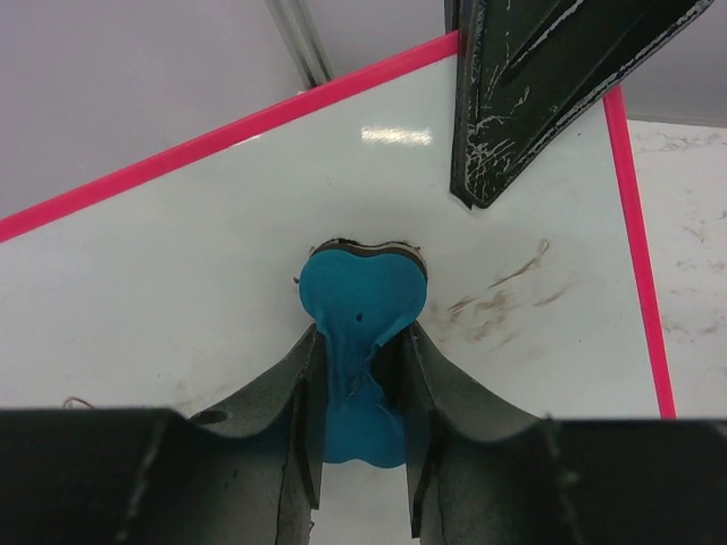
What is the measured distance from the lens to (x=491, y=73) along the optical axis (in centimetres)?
12.5

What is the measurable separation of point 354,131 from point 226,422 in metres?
0.094

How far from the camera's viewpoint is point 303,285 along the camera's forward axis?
12.8cm

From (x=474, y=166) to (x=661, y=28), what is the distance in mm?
59

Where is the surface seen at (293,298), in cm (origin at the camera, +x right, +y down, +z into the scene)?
(-2.6, 0.8, 15.2)

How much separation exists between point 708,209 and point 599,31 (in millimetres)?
287

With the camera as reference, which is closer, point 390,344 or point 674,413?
point 390,344

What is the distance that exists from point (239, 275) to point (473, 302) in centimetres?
8.0

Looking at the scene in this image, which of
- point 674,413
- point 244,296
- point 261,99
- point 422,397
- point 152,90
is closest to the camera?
point 422,397

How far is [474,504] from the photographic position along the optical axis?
5.5 centimetres

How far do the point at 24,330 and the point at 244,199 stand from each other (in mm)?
92

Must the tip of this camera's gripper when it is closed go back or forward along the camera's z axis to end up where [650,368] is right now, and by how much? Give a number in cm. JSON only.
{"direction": "forward", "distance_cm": 2.5}

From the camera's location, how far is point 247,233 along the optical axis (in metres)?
0.144

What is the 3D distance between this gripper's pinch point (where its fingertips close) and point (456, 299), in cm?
3.3

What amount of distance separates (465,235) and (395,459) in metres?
0.074

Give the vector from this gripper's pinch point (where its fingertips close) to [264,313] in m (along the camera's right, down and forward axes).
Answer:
(-0.035, -0.005, 0.004)

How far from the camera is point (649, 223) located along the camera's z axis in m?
0.339

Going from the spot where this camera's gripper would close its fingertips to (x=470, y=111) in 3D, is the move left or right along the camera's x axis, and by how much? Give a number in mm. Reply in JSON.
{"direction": "right", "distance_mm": 31}

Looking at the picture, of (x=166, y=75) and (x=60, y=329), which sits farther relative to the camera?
(x=166, y=75)

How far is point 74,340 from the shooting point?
0.505ft

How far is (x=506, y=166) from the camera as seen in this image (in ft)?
0.444

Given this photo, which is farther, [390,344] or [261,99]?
[261,99]

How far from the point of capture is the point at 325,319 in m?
0.129

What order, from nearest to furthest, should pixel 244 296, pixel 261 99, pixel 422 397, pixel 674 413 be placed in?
pixel 422 397, pixel 244 296, pixel 674 413, pixel 261 99

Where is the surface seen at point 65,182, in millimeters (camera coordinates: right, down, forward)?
(-242, -73, 349)

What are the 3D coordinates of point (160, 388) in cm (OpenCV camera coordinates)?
(-7.6, 4.2, 16.1)

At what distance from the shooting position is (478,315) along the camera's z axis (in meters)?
0.156
